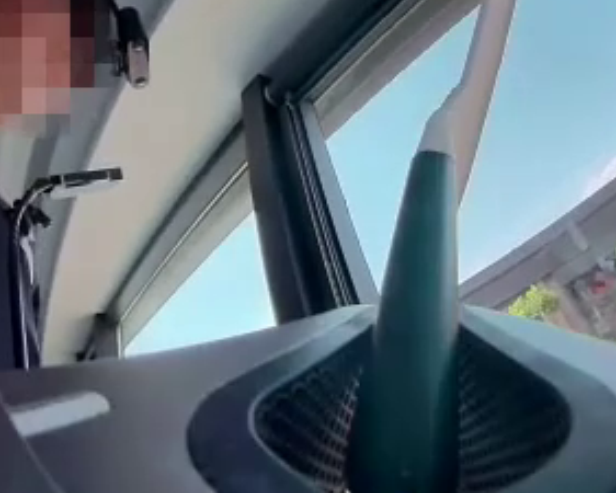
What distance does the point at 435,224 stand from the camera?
11.0 centimetres

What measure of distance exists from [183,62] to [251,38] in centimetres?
16.0

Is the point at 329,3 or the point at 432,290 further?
the point at 329,3

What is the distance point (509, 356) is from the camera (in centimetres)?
7.6

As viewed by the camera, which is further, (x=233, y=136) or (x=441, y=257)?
(x=233, y=136)

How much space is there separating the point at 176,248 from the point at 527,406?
4.106 ft

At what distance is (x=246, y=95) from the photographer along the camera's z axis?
29.74 inches

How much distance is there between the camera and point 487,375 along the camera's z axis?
85 mm

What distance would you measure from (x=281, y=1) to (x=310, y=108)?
236 mm

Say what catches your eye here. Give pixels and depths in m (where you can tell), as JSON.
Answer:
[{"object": "green handle", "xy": [411, 323], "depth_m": 0.102}, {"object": "white blade", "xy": [474, 49]}]

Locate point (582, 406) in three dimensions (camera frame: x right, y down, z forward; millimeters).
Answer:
(51, 37, 52)

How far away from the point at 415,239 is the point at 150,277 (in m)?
1.448

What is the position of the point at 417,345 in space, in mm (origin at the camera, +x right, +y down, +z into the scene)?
(31, 31, 99)

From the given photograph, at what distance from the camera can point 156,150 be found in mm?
894

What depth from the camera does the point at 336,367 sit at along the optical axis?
9.7 centimetres

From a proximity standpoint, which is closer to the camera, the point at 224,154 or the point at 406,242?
the point at 406,242

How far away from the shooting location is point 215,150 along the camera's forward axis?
36.78 inches

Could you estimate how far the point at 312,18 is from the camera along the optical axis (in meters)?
0.621
